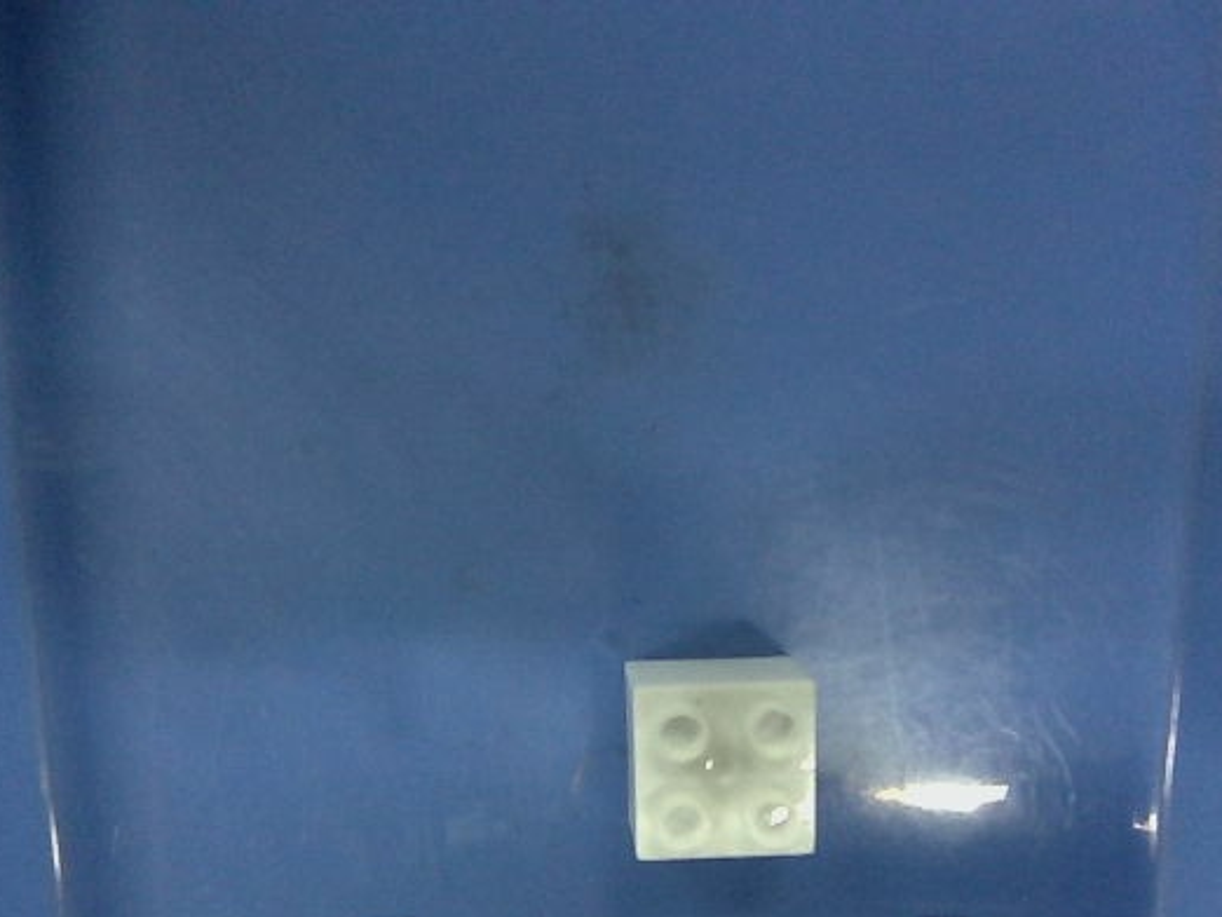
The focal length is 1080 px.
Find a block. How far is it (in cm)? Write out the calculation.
Position in the image: (721, 728)
Edges: (720, 661), (724, 858)
Span in the image = sqrt((724 - 720)**2 + (858 - 661)**2) = 197 px
Physical span ~ 3.5 cm
Distance from the camera = focal length * physical span / span in the image = 1080 * 3.5 / 197 = 19.2 cm
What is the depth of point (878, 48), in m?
0.187
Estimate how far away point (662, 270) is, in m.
0.193
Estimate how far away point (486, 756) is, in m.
0.206
